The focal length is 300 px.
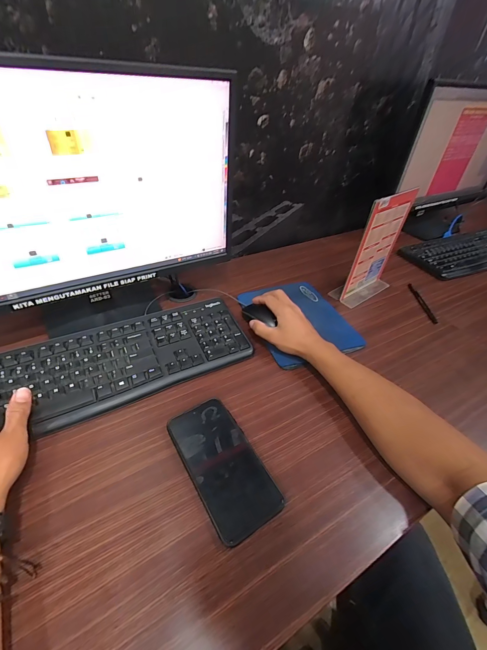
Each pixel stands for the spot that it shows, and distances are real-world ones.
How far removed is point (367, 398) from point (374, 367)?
0.189 meters

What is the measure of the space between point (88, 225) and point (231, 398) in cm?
32.7

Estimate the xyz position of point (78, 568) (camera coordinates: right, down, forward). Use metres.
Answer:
(-0.160, 0.235, 0.286)

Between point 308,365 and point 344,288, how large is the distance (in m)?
0.225

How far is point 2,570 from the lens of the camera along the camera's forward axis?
26.3 centimetres

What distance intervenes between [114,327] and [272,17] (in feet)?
1.939

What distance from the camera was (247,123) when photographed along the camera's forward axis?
23.24 inches

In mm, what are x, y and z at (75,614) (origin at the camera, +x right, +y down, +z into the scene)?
(-148, 256, 262)

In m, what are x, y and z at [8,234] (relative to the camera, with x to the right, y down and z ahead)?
(-0.306, -0.118, 0.384)

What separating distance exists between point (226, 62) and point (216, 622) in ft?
2.488

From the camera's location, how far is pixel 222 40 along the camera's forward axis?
1.603 ft

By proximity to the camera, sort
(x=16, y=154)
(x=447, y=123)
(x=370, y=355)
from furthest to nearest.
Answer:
(x=447, y=123), (x=370, y=355), (x=16, y=154)

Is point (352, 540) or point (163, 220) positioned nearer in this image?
point (352, 540)

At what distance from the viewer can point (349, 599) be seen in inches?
19.90

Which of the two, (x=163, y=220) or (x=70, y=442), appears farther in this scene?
(x=163, y=220)

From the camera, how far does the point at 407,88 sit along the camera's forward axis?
28.98 inches

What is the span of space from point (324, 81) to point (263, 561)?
32.47 inches

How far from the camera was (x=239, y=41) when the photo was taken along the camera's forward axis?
1.643 ft

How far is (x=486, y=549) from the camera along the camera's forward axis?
9.89 inches

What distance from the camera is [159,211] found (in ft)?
1.540

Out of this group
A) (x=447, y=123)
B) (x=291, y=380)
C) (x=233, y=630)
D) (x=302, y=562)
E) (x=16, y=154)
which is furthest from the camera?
(x=447, y=123)

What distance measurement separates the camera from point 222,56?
0.499 meters

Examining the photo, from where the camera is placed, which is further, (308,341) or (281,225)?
(281,225)
